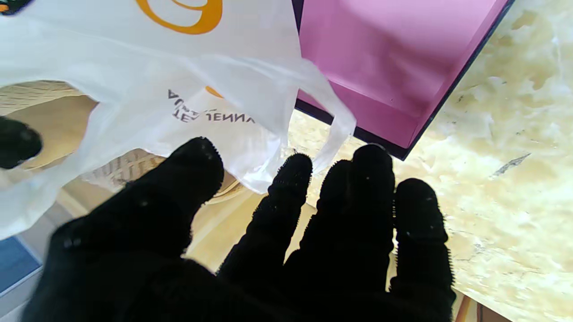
**Question:** between the spot at [517, 23] and the box at [394, 57] which is further from camera
(A) the spot at [517, 23]
(B) the box at [394, 57]
**Answer:** (B)

**Question:** Compare the depth of the spot at [2, 102] and the spot at [203, 176]; which is closer to the camera?
(A) the spot at [2, 102]
(B) the spot at [203, 176]
**Answer:** (B)

**Question:** Judge whether the spot at [388, 111] lies more than 400mm away from the camera.
(A) Yes
(B) No
**Answer:** (B)

**Question:** Please compute the straight-line distance between the spot at [388, 111] and the box at [394, 57].
(A) 28mm
(B) 53mm
**Answer:** (B)

**Question:** Looking at this photo, what's the depth of the spot at [528, 237]?
(A) 263mm
(B) 378mm
(C) 544mm
(D) 182mm
**Answer:** (A)

**Question:** At what distance from the camera does the spot at [506, 226] appear?
(A) 440mm
(B) 269mm
**Answer:** (B)

**Question:** depth from camera for the spot at [347, 33]
(A) 170mm
(B) 84mm
(C) 242mm
(D) 119mm
**Answer:** (C)

